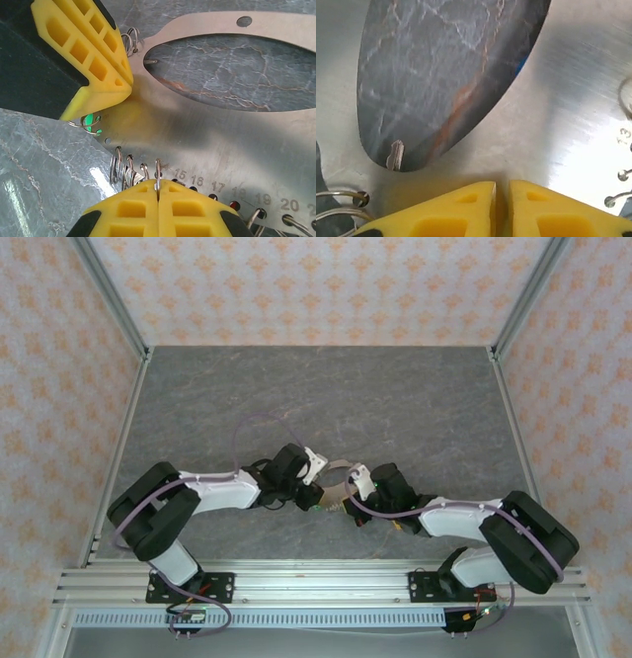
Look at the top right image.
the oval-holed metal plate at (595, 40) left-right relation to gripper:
right
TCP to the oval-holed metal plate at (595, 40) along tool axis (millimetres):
42
